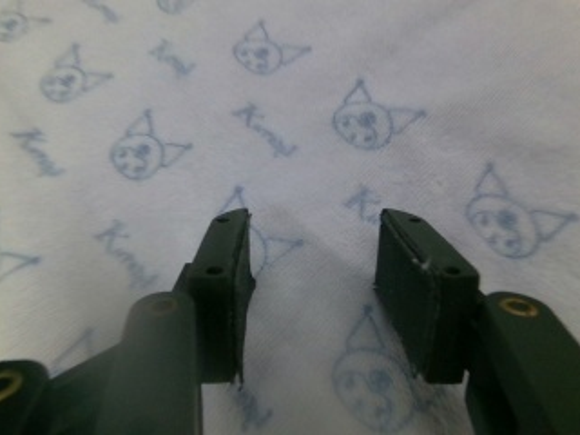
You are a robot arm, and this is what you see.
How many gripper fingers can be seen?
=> Two gripper fingers can be seen.
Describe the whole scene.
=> Two dark gripper fingers reach in from the bottom of the view over a pale, whitish cloth. The cloth is printed in blue with repeated round cartoon faces that have pointed ears or hat tips, along with slanted lettering. Nothing is held between the fingers.
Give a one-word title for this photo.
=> Fabric
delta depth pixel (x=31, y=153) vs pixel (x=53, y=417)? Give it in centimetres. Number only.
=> 11.0
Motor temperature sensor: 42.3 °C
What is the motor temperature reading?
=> The motor temperature reading is 42.3 °C.
